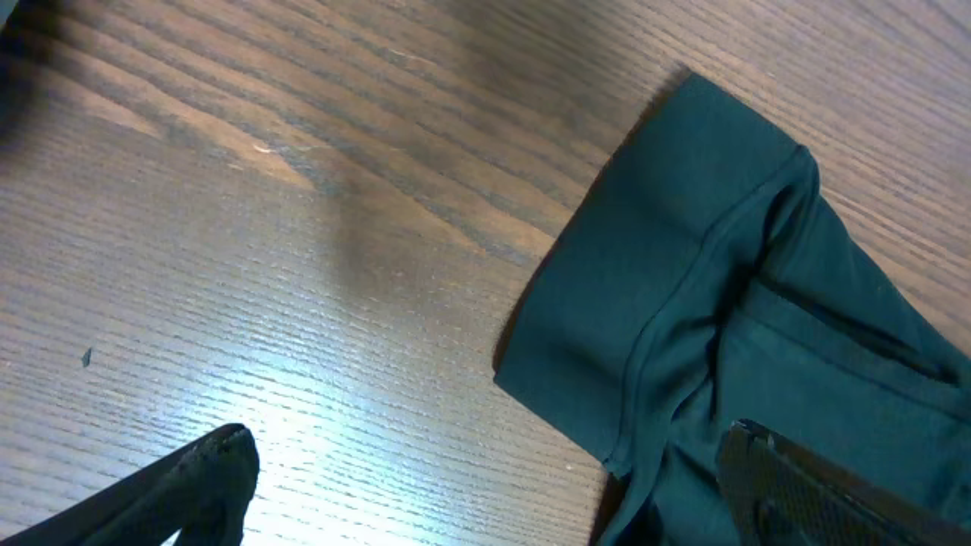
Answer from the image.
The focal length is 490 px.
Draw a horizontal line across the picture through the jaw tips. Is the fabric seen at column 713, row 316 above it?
Yes.
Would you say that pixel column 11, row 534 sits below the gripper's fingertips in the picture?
Yes.
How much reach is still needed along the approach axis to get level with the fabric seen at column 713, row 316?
That'd be 0.142 m.
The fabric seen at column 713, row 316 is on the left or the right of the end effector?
It's right for the fabric seen at column 713, row 316.
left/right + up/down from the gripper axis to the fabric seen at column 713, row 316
The gripper should go 0.113 m right and 0.055 m down.
